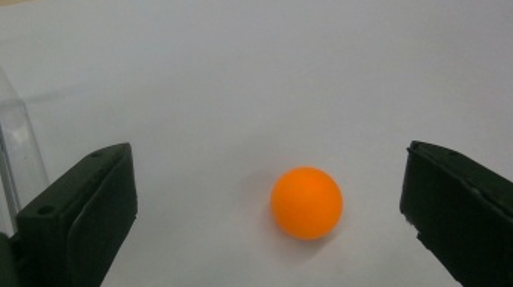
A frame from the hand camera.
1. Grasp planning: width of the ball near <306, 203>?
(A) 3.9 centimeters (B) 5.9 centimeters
A
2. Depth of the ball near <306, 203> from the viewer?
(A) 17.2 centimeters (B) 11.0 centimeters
A
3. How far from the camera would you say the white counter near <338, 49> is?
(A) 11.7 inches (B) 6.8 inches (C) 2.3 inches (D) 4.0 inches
A
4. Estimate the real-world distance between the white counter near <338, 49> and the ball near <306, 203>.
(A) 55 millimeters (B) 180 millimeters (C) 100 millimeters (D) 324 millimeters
B
